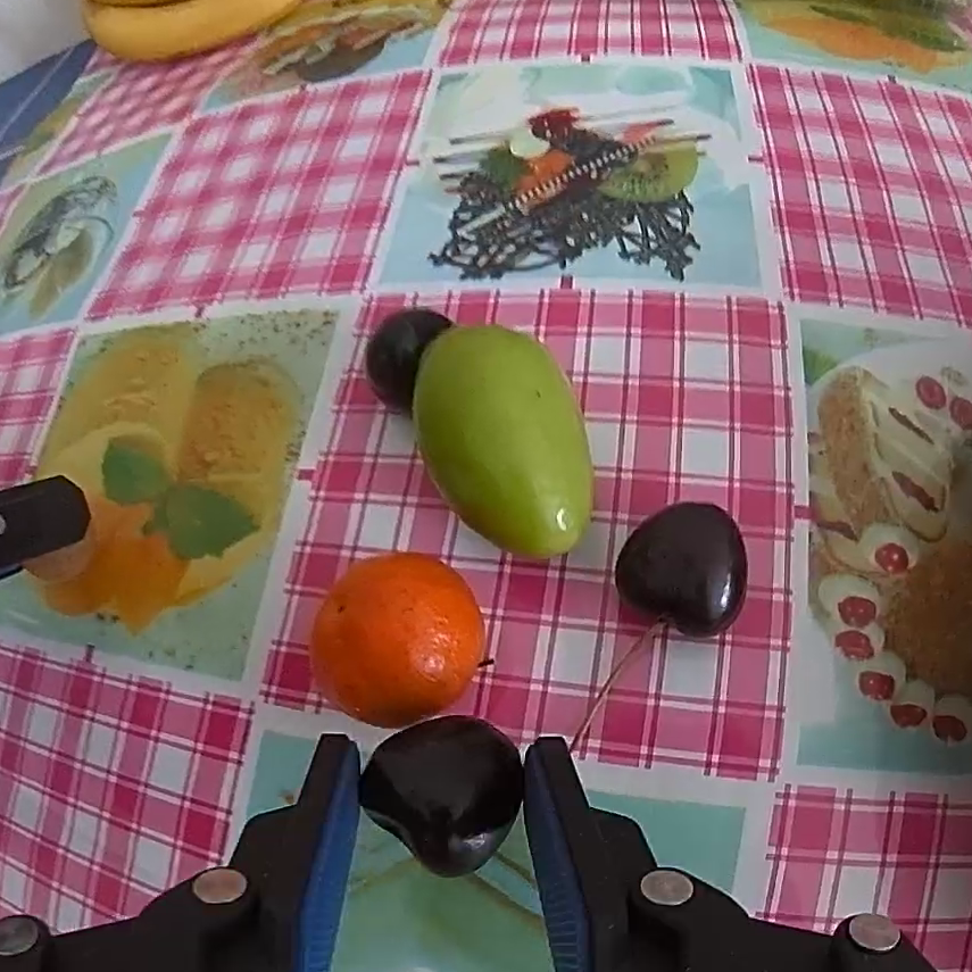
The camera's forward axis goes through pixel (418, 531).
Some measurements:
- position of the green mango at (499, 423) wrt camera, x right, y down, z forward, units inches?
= (0.5, -1.2, 5.4)
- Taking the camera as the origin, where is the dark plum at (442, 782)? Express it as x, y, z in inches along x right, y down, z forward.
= (0.1, 1.4, 4.6)
